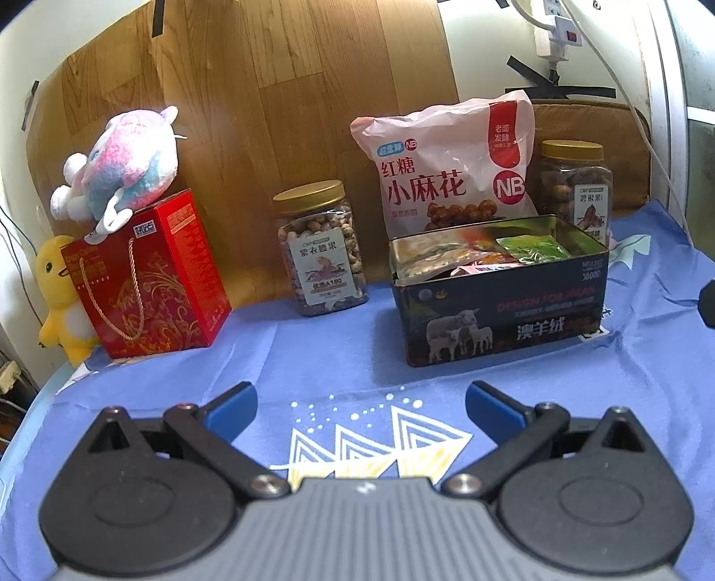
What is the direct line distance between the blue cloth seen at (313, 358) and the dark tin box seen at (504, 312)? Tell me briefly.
Somewhere around 19.0 cm.
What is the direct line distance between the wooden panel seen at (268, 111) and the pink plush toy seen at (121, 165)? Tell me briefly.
Somewhere around 20.6 cm.
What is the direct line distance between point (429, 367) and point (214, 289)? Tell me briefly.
Somewhere around 31.3 cm.
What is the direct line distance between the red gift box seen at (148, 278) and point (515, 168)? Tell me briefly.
Somewhere around 46.9 cm.
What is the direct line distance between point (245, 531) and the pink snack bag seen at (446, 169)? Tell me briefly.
Somewhere around 38.8 cm.
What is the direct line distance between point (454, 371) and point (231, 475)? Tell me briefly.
Somewhere around 24.4 cm.
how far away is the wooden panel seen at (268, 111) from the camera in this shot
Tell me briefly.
Somewhere near 37.8 cm.
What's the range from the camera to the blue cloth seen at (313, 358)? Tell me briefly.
Close to 33.2 cm.
